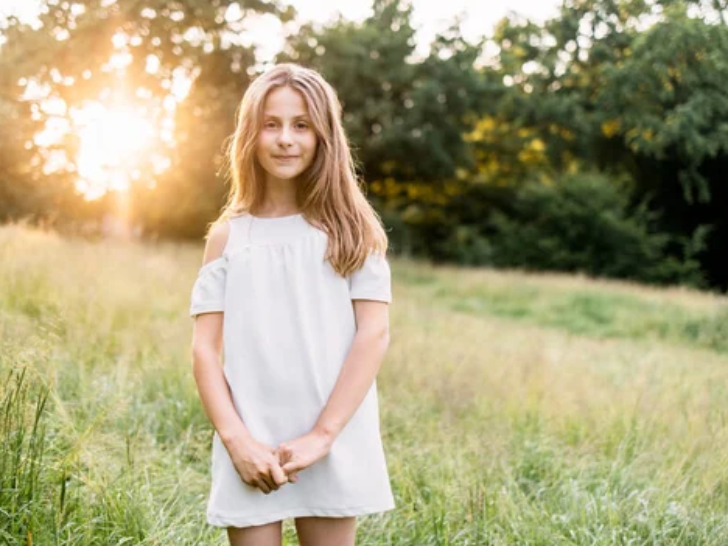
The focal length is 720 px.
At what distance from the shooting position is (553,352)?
309 inches

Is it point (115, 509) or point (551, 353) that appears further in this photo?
point (551, 353)

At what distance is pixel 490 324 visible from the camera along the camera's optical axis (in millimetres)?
10148

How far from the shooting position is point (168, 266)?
920 centimetres

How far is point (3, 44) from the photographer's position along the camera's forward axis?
8.21 metres

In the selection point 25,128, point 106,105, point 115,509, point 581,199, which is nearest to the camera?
point 115,509

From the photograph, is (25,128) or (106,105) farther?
(106,105)

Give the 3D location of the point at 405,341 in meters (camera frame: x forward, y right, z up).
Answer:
(7.04, 0.40, -0.67)

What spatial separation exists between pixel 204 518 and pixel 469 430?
2014 millimetres

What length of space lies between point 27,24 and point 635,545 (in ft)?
29.8

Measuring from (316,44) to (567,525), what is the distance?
54.6ft

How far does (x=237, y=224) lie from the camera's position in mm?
2056

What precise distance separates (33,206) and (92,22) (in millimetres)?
3031

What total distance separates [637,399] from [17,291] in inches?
183

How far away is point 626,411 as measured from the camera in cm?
505

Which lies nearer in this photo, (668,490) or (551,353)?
(668,490)

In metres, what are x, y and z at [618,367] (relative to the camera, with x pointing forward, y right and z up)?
(7.24, 2.52, -0.94)

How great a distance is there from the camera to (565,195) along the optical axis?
20088 millimetres

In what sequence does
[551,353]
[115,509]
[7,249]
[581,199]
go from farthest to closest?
[581,199]
[551,353]
[7,249]
[115,509]

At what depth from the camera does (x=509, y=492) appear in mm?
3525

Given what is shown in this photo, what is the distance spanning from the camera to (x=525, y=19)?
19.6 meters

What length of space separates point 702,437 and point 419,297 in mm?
8173

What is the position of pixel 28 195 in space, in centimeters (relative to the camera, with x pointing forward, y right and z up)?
(1047, -493, 114)
